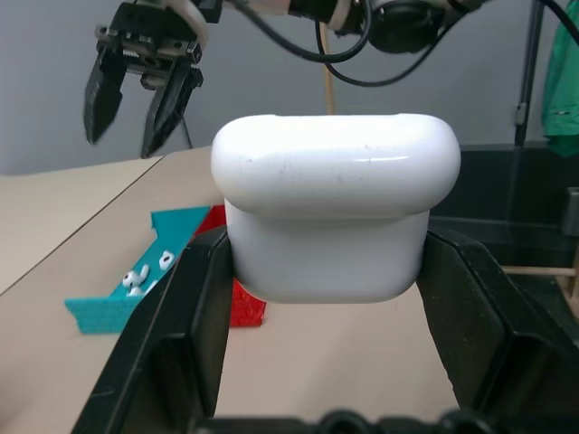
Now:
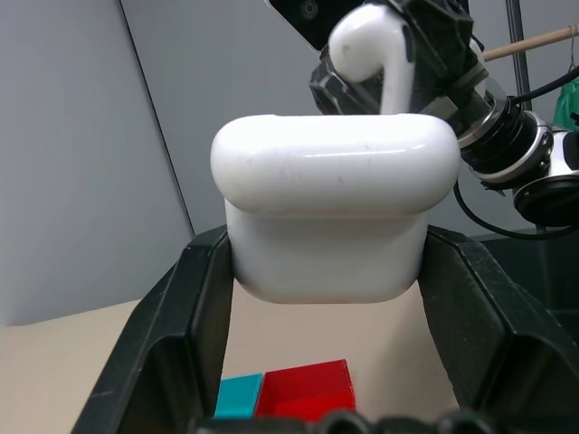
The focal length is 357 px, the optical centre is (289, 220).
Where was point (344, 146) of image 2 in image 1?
moved
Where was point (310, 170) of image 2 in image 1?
moved
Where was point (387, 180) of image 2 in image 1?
moved
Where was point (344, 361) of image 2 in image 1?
hidden
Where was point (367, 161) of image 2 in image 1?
moved
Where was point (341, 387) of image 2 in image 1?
hidden
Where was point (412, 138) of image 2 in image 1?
on the gripper
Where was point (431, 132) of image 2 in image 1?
on the gripper
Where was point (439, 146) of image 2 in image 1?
on the gripper
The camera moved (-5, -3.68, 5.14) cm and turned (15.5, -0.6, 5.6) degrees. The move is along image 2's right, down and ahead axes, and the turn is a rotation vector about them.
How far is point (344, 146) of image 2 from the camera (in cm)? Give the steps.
Same point in image 1: it moved, so can't triangulate
Depth by eye ≈ 6.8 cm
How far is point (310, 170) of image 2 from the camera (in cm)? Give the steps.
Same point in image 1: it moved, so can't triangulate
Depth by eye ≈ 6.8 cm
